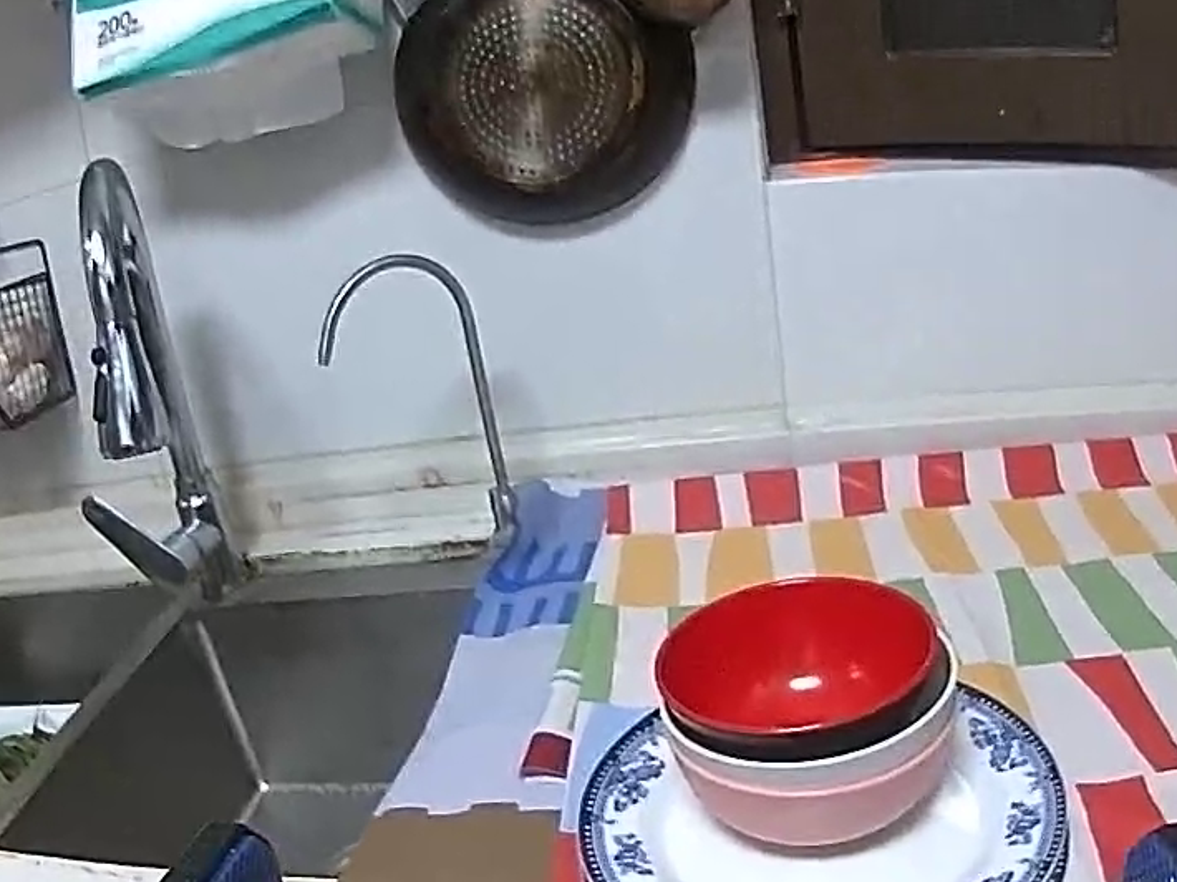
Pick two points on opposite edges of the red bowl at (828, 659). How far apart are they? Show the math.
Physical size ≈ 12.3 cm
Edge pixels: (658, 689), (939, 638)
Apparent size = √((939 - 658)² + (689 - 638)²) = 286 px
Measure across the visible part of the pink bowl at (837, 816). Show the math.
Physical size ≈ 9.9 cm
Edge pixels: (695, 795), (931, 792)
Apparent size = √((931 - 695)² + (795 - 792)²) = 236 px
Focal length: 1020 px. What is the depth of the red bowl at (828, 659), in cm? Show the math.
Distance = focal length × physical size / apparent size = 1020 × 12.3 / 286 = 43.9 cm
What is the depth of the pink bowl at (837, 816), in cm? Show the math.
Distance = focal length × physical size / apparent size = 1020 × 9.9 / 236 = 42.8 cm
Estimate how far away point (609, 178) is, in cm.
73.0
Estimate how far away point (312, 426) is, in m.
0.858
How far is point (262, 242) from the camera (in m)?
0.784
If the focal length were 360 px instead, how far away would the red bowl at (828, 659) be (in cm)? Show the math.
Distance = focal length × physical size / apparent size = 360 × 12.3 / 286 = 15.5 cm
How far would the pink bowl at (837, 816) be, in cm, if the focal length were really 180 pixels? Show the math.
Distance = focal length × physical size / apparent size = 180 × 9.9 / 236 = 7.6 cm
